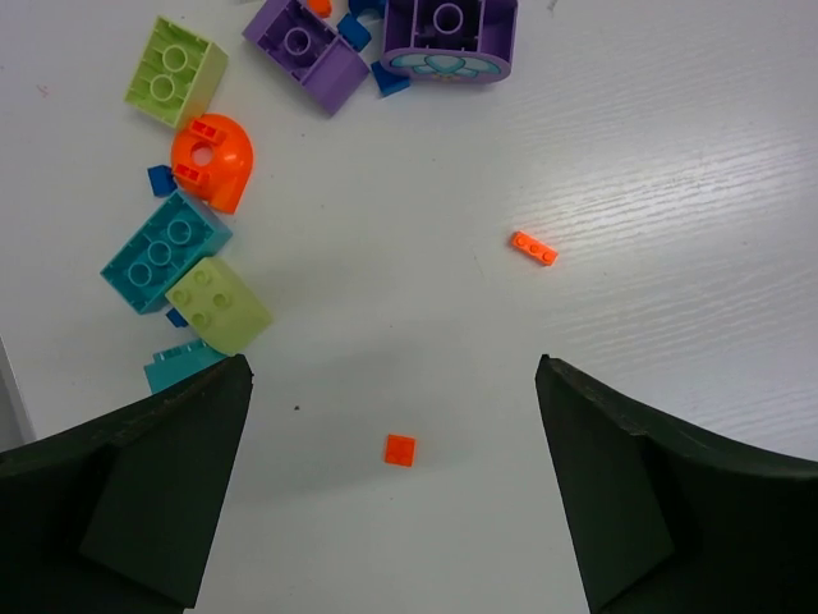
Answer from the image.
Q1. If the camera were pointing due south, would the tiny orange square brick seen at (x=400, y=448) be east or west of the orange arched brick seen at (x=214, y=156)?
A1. West.

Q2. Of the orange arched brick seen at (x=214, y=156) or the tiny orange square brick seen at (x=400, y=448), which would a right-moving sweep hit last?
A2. The tiny orange square brick.

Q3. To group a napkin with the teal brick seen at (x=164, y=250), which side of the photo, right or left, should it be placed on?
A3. Left.

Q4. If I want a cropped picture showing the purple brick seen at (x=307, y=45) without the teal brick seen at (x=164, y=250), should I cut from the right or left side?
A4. Left.

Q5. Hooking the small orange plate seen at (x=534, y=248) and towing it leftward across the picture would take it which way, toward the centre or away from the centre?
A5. Toward the centre.

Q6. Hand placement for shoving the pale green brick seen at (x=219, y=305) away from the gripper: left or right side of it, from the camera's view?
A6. Right.

